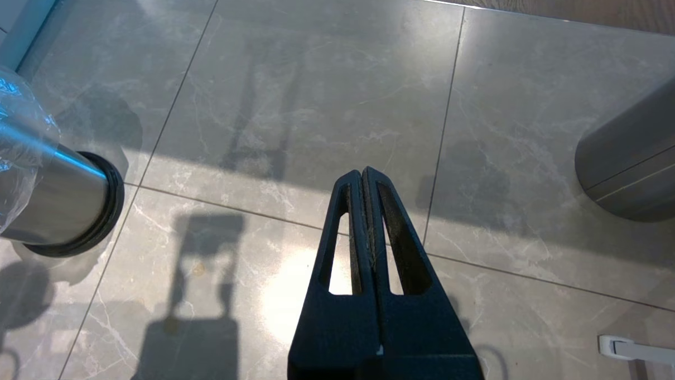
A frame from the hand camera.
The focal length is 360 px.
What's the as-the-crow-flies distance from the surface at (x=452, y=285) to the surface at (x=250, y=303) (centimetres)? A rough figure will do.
37 centimetres.
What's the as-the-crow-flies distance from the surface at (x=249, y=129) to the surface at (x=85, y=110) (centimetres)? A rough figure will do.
38 centimetres.
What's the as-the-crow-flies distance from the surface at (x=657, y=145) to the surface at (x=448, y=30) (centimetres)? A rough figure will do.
47 centimetres.
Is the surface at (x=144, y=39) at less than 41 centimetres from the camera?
Nope.
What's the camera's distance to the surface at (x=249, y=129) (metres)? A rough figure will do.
0.76 metres.
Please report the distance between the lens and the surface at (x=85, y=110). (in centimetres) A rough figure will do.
79 centimetres.
